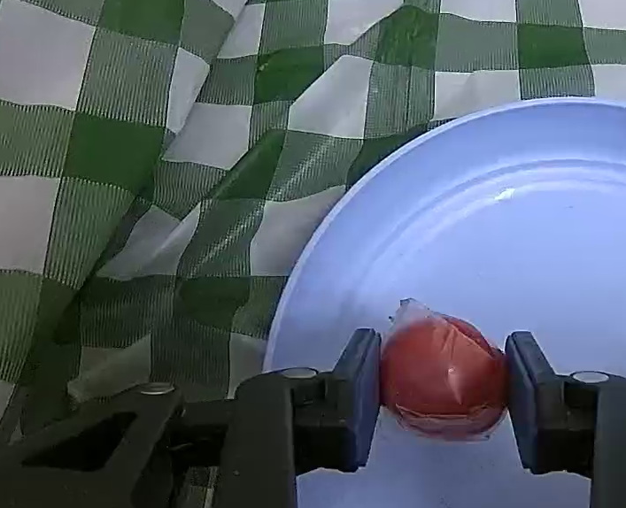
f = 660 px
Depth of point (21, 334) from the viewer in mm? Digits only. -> 142
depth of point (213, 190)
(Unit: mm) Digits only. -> 228
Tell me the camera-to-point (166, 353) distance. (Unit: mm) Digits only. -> 219
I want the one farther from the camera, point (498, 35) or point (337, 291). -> point (498, 35)
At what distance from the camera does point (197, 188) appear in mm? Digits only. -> 227
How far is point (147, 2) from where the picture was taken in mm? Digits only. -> 204
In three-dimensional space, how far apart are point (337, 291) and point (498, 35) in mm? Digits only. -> 127
